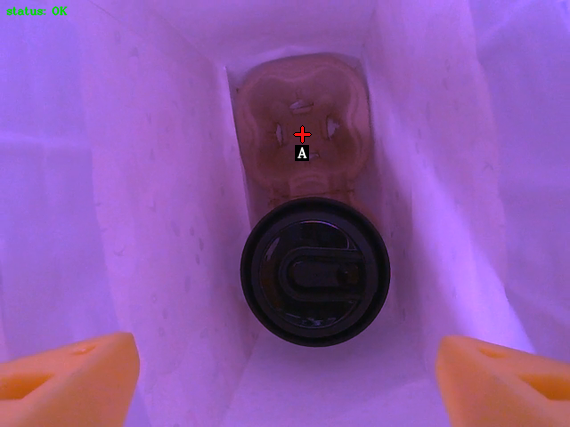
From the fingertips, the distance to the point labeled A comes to 254 mm.
